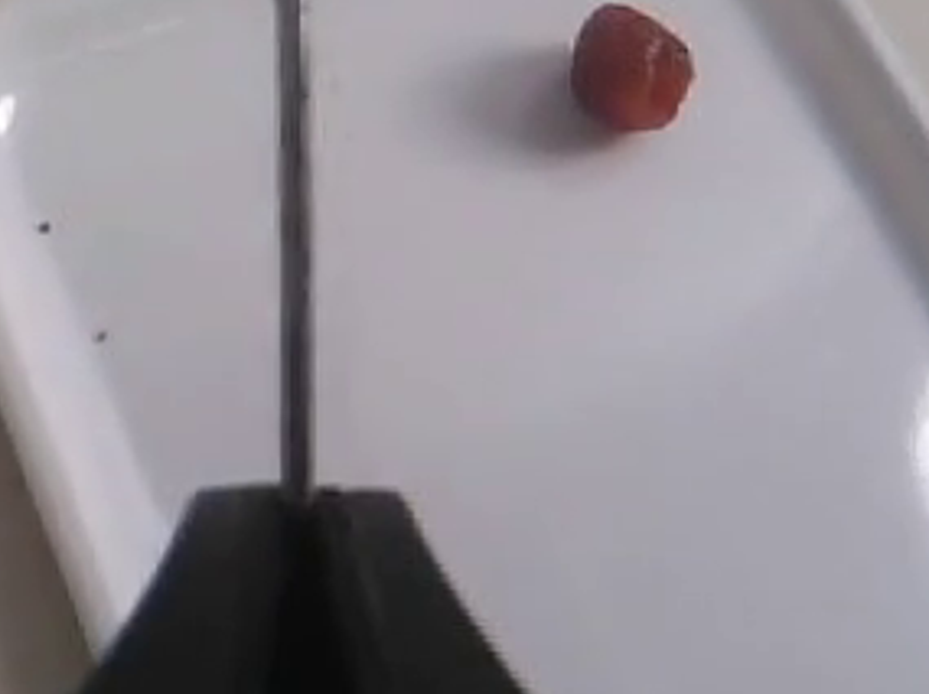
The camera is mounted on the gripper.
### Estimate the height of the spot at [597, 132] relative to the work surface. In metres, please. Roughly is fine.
0.00 m.

